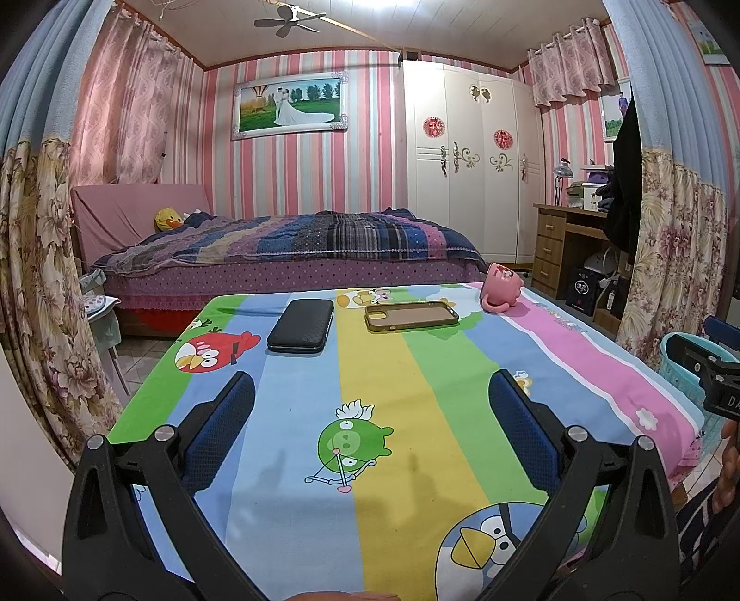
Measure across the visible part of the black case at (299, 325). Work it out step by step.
True span ≈ 8.5 cm
Opposite edges: (274, 325), (329, 327)
Span in the image = √((329 − 274)² + (327 − 325)²) = 55 px
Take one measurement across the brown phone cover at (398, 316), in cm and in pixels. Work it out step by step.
True span ≈ 15.8 cm
Opposite edges: (365, 319), (456, 312)
Span in the image = √((456 − 365)² + (319 − 312)²) = 91 px
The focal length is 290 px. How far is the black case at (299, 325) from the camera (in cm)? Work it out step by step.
Distance = focal length × true span / span in the image = 290 × 8.5 / 55 = 44.8 cm
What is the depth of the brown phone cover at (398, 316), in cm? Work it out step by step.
Distance = focal length × true span / span in the image = 290 × 15.8 / 91 = 50.4 cm
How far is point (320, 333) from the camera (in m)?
0.402
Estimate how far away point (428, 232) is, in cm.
131.2
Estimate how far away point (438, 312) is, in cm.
48.5
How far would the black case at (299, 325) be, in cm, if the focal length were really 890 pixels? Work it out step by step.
Distance = focal length × true span / span in the image = 890 × 8.5 / 55 = 137.5 cm
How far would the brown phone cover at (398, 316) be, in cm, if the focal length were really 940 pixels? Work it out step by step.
Distance = focal length × true span / span in the image = 940 × 15.8 / 91 = 163.2 cm
